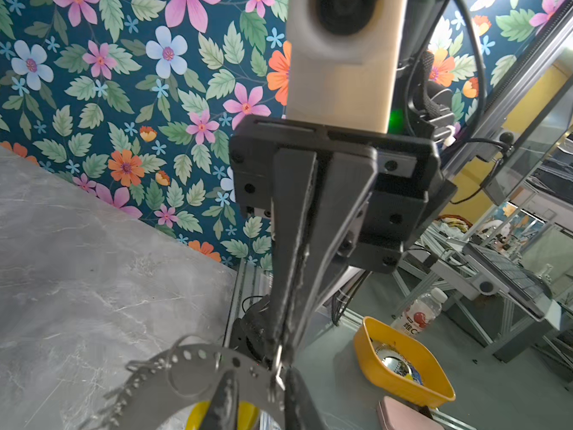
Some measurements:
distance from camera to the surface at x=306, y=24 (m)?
0.100m
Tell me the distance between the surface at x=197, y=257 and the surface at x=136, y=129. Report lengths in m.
0.314m
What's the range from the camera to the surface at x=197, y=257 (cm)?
67.0cm
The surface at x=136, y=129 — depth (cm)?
64.4cm
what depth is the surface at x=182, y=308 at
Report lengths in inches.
20.9in
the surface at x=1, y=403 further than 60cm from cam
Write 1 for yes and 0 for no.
0
